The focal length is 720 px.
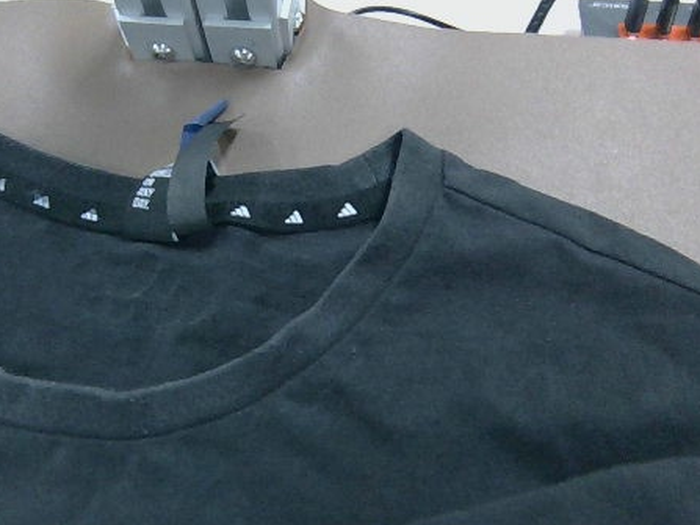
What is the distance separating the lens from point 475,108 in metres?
0.28

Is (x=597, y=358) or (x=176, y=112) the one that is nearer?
(x=597, y=358)

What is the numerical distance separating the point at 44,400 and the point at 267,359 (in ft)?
0.24

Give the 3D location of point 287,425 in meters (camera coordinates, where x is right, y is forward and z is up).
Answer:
(-0.020, 0.225, -0.051)

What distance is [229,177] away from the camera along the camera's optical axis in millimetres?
259

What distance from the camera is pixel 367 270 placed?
24.5cm

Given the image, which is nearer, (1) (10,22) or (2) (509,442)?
(2) (509,442)

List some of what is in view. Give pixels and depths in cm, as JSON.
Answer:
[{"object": "collar", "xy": [185, 400], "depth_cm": 22.6}]

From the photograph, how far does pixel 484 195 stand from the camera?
254 mm

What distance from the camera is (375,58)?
0.955 feet

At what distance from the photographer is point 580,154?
0.27m

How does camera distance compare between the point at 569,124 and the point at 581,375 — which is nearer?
the point at 581,375

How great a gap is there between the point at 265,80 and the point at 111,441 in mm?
148

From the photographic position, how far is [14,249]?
25.5cm

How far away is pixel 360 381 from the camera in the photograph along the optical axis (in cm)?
23.1

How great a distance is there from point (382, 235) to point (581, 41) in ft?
0.40

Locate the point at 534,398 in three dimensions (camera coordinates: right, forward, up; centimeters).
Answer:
(5.7, 22.9, -4.3)

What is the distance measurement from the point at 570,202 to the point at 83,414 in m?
0.18
